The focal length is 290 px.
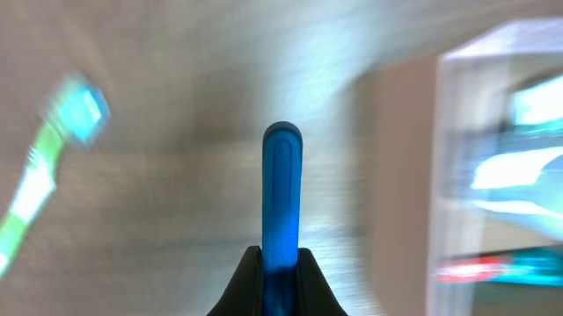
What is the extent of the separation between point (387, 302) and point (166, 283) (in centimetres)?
19.2

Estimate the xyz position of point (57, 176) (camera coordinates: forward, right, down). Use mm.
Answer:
(213, -170, 14)

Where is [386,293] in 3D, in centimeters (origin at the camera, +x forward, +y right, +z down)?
(25.1, 9.2, 12.0)

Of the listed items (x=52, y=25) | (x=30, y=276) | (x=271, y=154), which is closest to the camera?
(x=271, y=154)

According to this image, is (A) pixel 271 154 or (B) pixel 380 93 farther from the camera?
(B) pixel 380 93

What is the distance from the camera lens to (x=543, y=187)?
0.788 ft

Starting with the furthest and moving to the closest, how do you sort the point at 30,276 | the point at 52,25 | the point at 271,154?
the point at 30,276 → the point at 52,25 → the point at 271,154

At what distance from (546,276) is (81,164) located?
0.39 metres

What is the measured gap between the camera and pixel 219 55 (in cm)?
20.5

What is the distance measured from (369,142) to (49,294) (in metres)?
0.29

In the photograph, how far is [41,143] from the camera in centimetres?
20.7

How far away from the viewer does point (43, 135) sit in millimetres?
207

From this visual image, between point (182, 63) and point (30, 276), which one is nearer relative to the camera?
point (182, 63)

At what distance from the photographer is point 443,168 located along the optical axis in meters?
0.23

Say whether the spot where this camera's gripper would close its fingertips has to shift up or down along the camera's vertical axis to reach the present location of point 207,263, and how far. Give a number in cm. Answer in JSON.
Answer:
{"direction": "down", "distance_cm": 5.3}

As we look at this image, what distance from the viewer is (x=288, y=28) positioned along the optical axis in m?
0.20

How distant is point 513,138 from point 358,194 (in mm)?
134

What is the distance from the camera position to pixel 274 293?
8.1 cm

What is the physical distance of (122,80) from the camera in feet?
0.67

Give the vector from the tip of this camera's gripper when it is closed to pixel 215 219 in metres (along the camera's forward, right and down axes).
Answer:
(0.133, -0.052, 0.014)

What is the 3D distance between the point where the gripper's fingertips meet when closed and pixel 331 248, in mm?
156

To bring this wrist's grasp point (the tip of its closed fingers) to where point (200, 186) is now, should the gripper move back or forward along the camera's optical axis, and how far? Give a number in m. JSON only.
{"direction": "forward", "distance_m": 0.127}

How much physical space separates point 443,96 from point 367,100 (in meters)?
0.06

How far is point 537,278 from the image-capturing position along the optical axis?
0.24m

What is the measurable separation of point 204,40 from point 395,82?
144 mm

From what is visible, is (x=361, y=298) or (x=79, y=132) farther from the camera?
(x=361, y=298)

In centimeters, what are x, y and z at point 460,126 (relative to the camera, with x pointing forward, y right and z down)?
(22.5, 14.2, -2.6)
